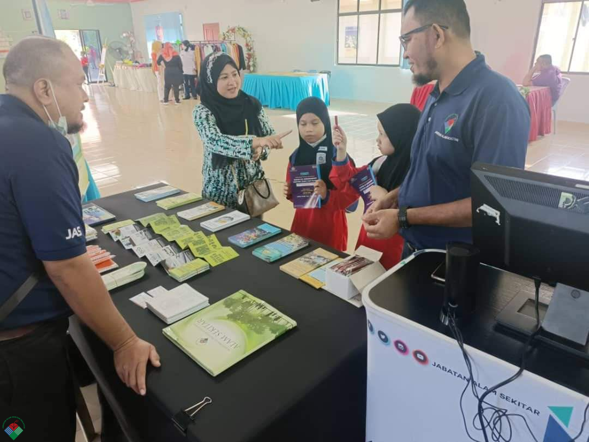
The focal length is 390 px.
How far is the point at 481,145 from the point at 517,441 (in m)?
0.77

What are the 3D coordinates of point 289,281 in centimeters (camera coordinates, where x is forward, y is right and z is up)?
(132, -2, -21)

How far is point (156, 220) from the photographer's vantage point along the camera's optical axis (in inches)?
68.7

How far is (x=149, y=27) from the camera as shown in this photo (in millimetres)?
16453

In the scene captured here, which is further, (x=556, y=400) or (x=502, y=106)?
(x=502, y=106)

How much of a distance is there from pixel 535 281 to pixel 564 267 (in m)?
0.10

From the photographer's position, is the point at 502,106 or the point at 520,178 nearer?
the point at 520,178

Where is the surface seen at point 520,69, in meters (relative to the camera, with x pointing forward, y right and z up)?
(7.68, 4.48, 3.02)

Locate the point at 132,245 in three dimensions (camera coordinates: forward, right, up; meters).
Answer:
(1.57, -0.66, -0.10)

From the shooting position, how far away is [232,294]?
1.23m

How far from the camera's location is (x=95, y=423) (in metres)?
1.67

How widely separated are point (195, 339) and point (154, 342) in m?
0.12

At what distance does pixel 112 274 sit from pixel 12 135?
2.08 ft

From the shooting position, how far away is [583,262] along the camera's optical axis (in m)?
0.70

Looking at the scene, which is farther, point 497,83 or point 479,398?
point 497,83

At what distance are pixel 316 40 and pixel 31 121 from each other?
10805mm

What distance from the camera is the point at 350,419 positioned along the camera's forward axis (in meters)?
1.09

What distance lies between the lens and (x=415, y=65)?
1.33m

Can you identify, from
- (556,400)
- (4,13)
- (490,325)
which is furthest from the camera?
(4,13)

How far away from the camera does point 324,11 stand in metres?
10.0

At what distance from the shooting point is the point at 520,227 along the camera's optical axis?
2.48ft

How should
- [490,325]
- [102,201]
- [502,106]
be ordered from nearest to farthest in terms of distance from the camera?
[490,325], [502,106], [102,201]

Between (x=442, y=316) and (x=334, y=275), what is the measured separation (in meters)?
0.43
